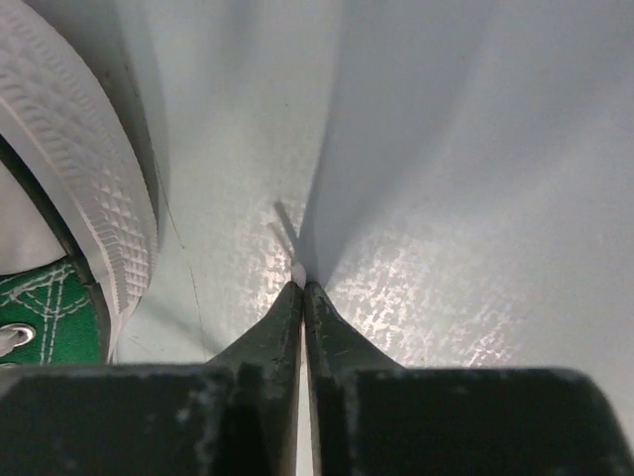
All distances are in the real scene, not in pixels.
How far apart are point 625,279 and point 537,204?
0.038 m

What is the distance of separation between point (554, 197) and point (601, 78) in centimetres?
3.1

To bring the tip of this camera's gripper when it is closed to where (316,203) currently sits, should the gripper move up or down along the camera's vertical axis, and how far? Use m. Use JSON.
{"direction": "up", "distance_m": 0.028}

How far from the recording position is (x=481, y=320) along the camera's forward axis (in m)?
0.145

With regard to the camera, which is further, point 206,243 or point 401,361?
point 401,361

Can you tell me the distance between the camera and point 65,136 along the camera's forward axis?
9.0 cm

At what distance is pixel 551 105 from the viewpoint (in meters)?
0.096

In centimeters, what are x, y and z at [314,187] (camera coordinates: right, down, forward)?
(-0.1, -1.4, 12.2)

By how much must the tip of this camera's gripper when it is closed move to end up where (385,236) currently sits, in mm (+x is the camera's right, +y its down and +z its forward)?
(26, -18, -20)

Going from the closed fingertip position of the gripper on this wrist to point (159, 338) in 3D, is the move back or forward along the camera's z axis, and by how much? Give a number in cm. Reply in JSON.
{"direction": "forward", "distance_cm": 4.1}

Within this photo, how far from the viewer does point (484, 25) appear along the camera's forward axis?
0.088m

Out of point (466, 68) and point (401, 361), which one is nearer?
point (466, 68)

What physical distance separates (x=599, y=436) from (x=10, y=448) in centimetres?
4.3

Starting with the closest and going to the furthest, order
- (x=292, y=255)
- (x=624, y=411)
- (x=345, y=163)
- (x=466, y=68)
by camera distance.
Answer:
(x=466, y=68) < (x=345, y=163) < (x=292, y=255) < (x=624, y=411)

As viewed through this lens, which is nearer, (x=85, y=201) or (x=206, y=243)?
(x=85, y=201)

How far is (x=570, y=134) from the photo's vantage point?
0.100 metres

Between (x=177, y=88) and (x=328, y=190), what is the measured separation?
0.159 ft

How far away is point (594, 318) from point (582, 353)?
0.060 ft

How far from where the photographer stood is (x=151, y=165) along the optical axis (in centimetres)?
12.6

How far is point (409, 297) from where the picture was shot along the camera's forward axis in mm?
144

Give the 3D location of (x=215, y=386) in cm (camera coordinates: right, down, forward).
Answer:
(-0.8, 1.2, 3.4)

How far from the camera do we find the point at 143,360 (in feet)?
0.679

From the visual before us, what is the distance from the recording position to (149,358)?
0.668 feet

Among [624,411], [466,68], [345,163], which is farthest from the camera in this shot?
[624,411]

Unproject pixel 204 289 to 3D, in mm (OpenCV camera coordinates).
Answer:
(-43, 19, 161)

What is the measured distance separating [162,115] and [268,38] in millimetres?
38

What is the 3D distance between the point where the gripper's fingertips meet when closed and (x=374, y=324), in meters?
0.031
